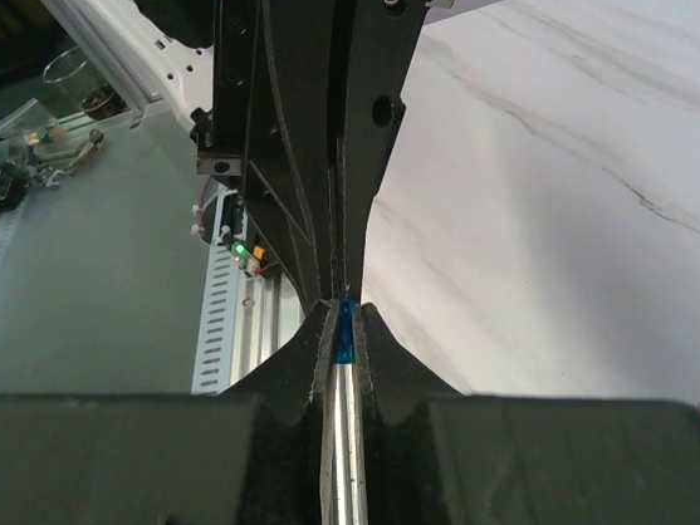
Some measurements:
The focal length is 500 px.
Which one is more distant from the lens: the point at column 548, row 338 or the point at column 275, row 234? the point at column 548, row 338
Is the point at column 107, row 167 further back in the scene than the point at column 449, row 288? yes
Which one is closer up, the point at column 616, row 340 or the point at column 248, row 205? the point at column 248, row 205
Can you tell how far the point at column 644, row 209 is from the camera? about 42.2 cm
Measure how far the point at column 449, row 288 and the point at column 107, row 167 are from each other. about 56.5 cm
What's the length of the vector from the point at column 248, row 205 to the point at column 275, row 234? about 1.9 cm
